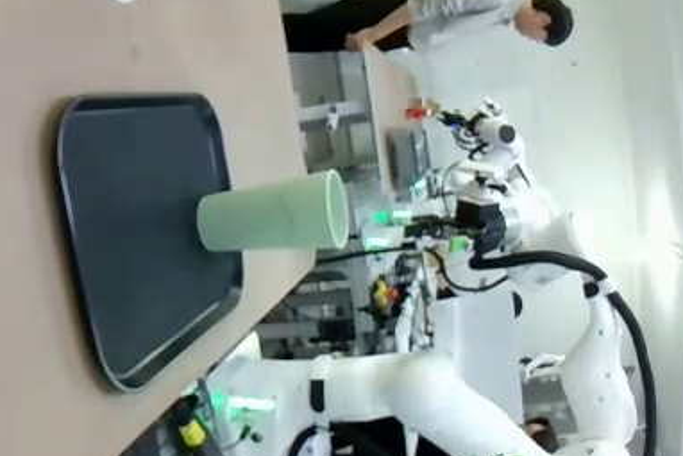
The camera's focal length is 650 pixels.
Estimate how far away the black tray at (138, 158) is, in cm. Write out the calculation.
Physical size ~ 26.2 cm
Edge pixels: (129, 98), (172, 357)
Apparent size = sqrt((172 - 129)**2 + (357 - 98)**2) = 263 px
Depth = focal length * physical size / apparent size = 650 * 26.2 / 263 = 64.8 cm
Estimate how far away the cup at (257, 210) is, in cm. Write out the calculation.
Physical size ~ 17.2 cm
Edge pixels: (197, 213), (347, 208)
Apparent size = sqrt((347 - 197)**2 + (213 - 208)**2) = 150 px
Depth = focal length * physical size / apparent size = 650 * 17.2 / 150 = 74.5 cm
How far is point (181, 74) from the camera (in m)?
0.740
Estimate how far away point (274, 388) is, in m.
1.081
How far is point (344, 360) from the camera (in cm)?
109.4
